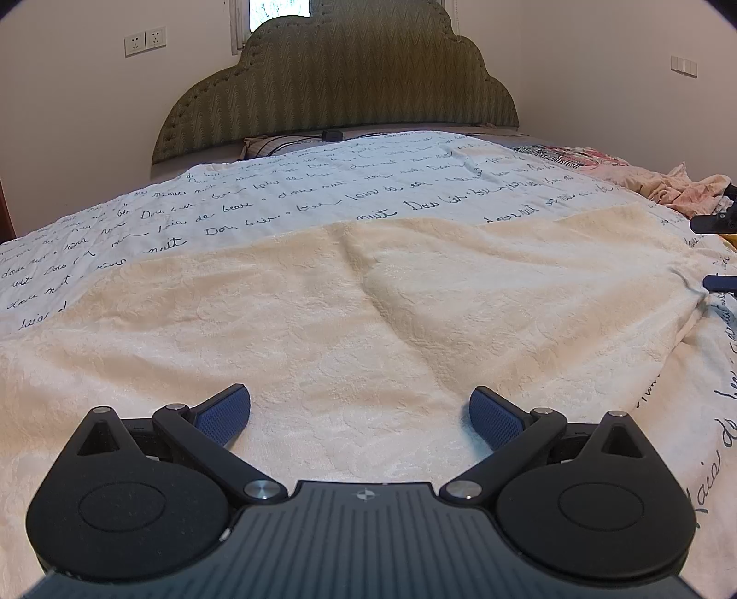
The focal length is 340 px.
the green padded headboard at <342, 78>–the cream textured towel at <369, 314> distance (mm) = 1514
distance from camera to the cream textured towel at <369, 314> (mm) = 180
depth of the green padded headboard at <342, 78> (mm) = 1281
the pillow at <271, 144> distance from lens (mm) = 1060
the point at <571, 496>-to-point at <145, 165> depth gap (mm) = 1031
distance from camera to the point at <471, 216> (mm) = 312
